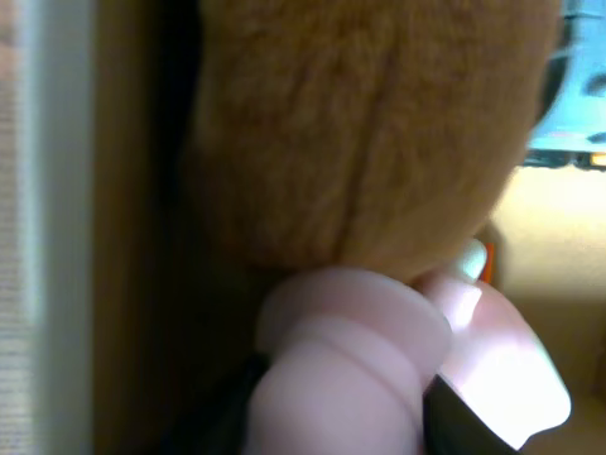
Give me the range from the camera to the spot at (476, 319). Use centimetres.

That's 10.5 centimetres.

between the spot at (527, 360) and the spot at (354, 351) which is further from camera

I'd go with the spot at (527, 360).

Where along the depth axis is the spot at (285, 243), counting from the camera, in centimetres?

Around 7.8 centimetres.

Which is closer to where the photo was taken from, the spot at (600, 245) or the spot at (461, 182)?

It looks like the spot at (461, 182) is nearer.

Range to the spot at (297, 28), in centimetres?

About 6.3 centimetres.

